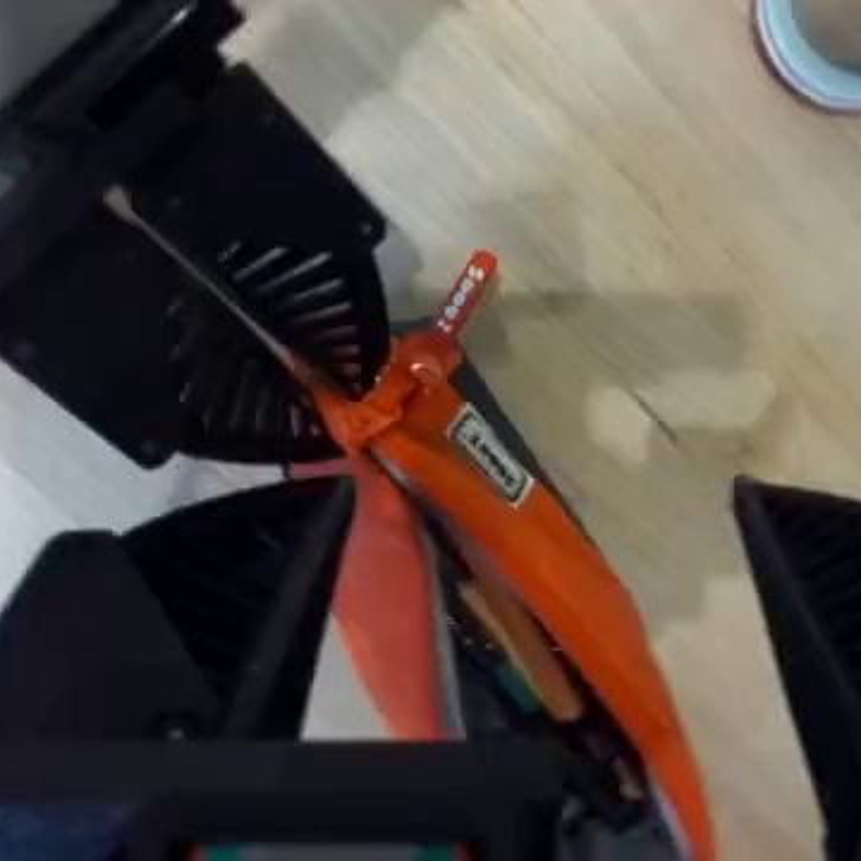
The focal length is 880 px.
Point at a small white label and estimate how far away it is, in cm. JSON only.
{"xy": [472, 434], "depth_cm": 27.1}
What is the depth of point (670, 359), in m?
0.352
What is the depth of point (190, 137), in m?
0.195
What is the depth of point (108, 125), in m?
0.177
